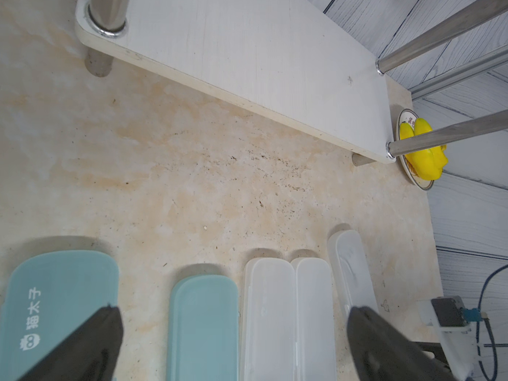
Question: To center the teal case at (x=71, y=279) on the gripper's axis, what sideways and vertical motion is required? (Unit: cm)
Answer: Shift 12.2 cm to the left and 6.6 cm down.

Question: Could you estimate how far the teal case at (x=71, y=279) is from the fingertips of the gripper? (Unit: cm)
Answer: Something like 15.7 cm.

